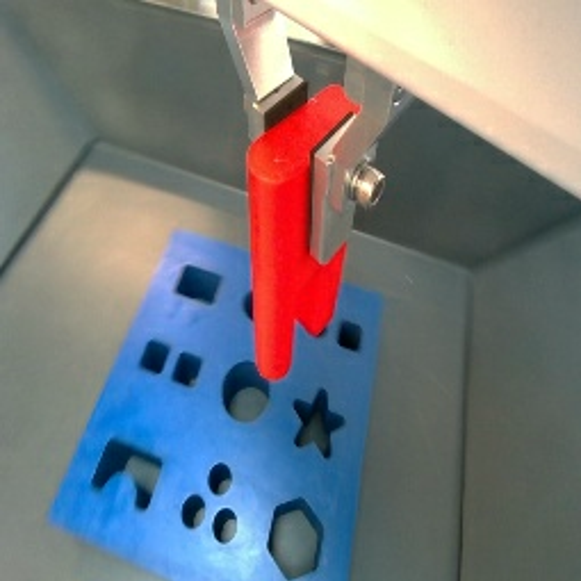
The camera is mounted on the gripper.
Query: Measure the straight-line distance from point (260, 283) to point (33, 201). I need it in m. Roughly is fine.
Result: About 0.45 m.
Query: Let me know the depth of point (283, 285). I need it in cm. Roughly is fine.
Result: Maybe 14 cm.
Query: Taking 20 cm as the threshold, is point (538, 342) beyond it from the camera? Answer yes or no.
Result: yes
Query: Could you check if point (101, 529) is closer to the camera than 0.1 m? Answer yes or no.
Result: no
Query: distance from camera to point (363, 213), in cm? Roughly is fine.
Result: The depth is 44 cm.
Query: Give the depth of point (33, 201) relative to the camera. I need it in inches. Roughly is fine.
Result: 18 in or so.
